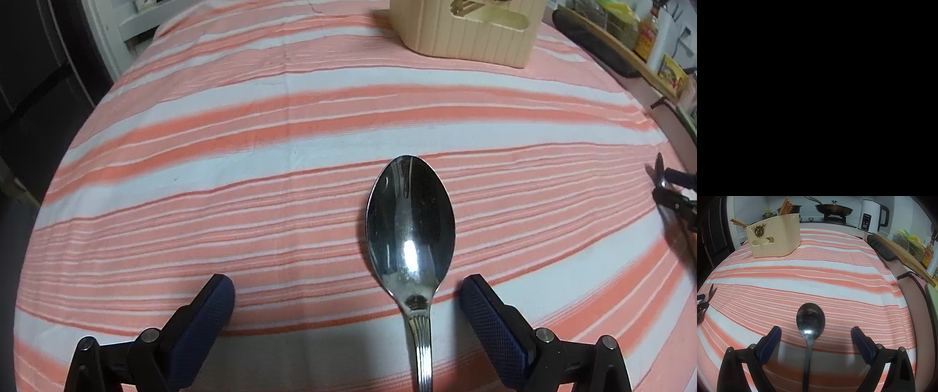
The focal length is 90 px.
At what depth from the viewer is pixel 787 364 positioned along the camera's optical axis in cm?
8.6

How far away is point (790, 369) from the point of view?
0.272 ft

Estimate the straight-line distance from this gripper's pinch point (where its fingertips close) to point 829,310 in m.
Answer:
0.029

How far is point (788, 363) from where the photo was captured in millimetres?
87

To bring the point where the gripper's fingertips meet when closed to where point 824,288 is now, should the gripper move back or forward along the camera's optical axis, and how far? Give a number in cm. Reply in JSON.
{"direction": "forward", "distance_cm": 2.7}

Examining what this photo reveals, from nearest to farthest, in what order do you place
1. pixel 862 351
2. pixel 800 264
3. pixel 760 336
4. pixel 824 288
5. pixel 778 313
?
1. pixel 862 351
2. pixel 760 336
3. pixel 778 313
4. pixel 824 288
5. pixel 800 264

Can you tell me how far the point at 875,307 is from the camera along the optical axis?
132 millimetres

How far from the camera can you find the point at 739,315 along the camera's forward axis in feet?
0.397

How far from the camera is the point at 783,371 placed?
80 mm

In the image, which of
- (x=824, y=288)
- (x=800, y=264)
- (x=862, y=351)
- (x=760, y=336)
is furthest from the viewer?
(x=800, y=264)

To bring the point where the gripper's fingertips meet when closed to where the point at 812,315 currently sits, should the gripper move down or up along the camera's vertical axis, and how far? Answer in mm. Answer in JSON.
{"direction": "up", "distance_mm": 19}

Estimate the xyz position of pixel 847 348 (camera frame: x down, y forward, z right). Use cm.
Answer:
(5.9, 9.8, 3.8)

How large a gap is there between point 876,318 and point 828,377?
109mm

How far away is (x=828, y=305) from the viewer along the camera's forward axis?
13.6 cm

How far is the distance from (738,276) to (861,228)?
660mm

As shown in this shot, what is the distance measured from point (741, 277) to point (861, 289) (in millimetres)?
288

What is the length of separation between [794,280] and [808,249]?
0.499 feet

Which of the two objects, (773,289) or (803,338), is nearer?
(803,338)

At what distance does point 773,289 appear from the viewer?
156 millimetres

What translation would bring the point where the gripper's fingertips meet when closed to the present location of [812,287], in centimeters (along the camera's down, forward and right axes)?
(-5.7, 2.8, -0.7)

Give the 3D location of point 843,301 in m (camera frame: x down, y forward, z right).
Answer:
(0.002, 0.140, 0.043)

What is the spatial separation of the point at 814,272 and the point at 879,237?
0.329 m

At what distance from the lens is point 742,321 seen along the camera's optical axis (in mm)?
115

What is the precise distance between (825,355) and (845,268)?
17.7 centimetres

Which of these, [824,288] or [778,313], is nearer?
[778,313]

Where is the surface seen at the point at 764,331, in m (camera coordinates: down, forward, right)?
(0.043, 0.109, -0.072)

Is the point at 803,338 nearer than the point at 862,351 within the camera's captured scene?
No
